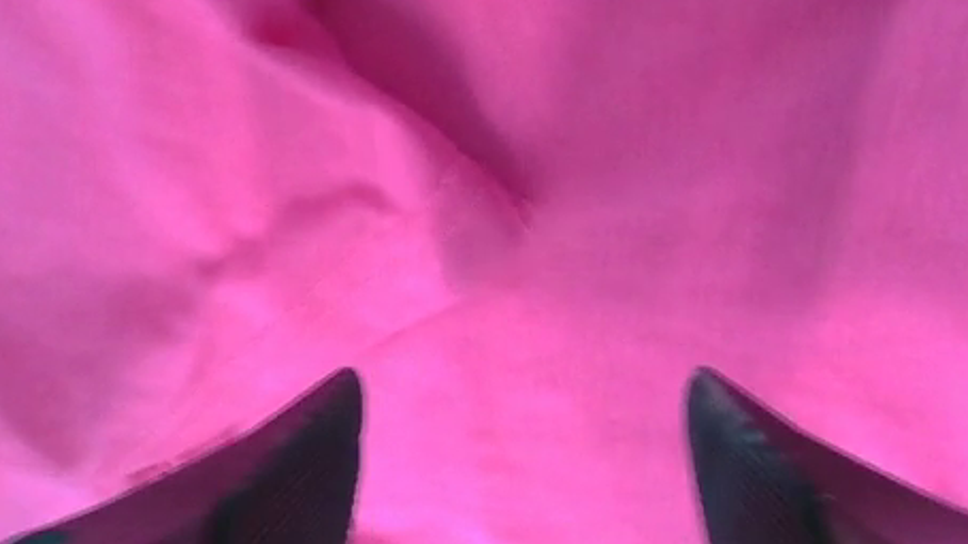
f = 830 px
- Fingertips to the pink cloth near x=521, y=92, what's the distance? Tell me briefly.
- Approximately 5.5 centimetres.
